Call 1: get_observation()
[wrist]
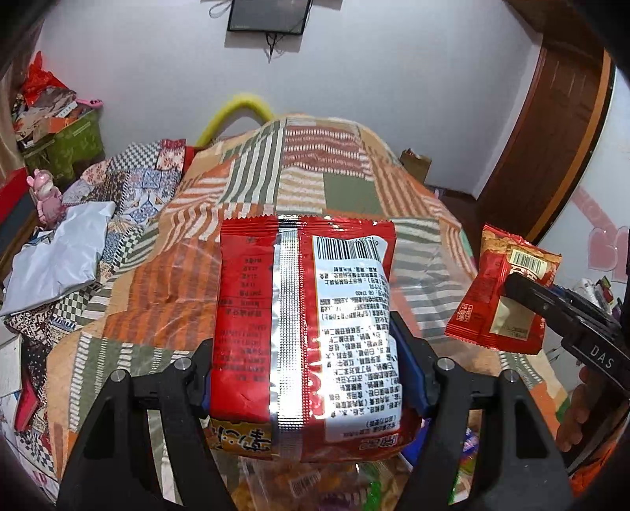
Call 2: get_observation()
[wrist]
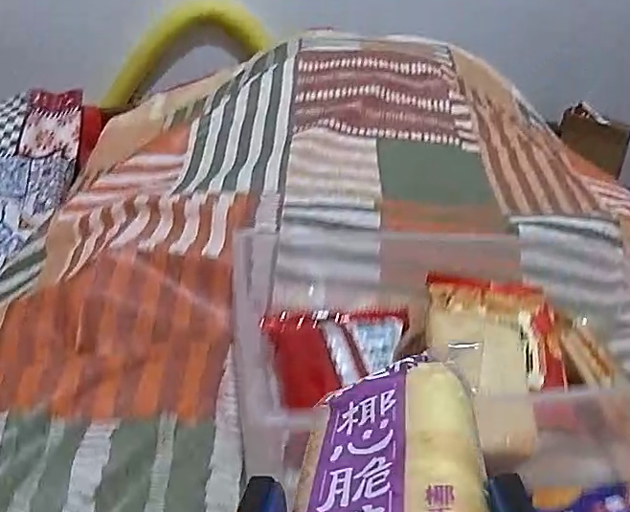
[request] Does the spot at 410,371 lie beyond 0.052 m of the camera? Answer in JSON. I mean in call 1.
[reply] {"result": true}
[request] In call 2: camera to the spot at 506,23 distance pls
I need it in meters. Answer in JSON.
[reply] {"result_m": 1.560}
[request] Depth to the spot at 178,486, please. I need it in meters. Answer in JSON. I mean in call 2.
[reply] {"result_m": 0.259}
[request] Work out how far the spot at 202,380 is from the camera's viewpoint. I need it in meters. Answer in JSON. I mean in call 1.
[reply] {"result_m": 0.066}
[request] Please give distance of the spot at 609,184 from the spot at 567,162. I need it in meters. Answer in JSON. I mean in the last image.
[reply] {"result_m": 0.054}
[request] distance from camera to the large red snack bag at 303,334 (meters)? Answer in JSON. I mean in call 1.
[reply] {"result_m": 0.079}
